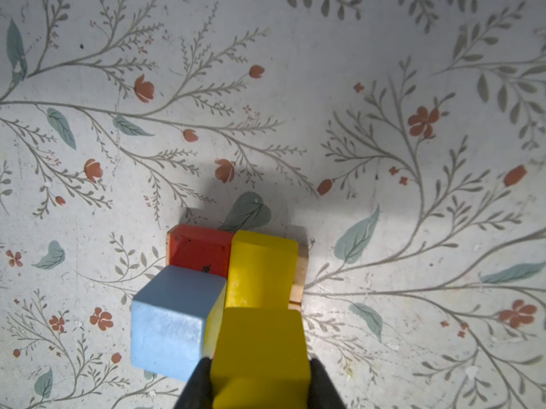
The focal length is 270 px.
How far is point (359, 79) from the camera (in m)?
0.123
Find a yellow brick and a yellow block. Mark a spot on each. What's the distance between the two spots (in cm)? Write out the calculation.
Yellow brick: at (263, 256), depth ≈ 12.1 cm
Yellow block: at (260, 368), depth ≈ 8.1 cm
Difference in the image plane ≈ 2.7 cm
Depth difference = 12.1 − 8.1 = 4.0 cm
Total distance = √(difference in the image plane² + depth difference²) = √(2.7² + 4.0²) = 4.8 cm
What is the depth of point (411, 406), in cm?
16.3
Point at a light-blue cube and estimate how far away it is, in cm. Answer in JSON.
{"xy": [177, 309], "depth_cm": 10.0}
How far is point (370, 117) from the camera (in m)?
0.126
